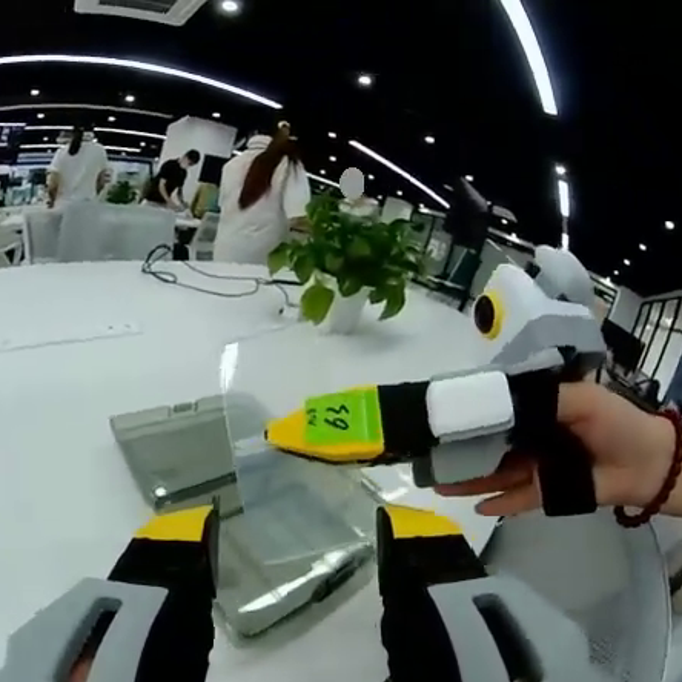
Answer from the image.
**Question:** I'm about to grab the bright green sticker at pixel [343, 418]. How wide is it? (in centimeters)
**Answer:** Around 1.9 centimeters, I'd say.

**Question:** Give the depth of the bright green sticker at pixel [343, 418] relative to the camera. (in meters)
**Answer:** Roughly 0.117 meters.

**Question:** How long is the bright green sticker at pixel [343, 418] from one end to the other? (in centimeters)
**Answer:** About 2.8 centimeters.

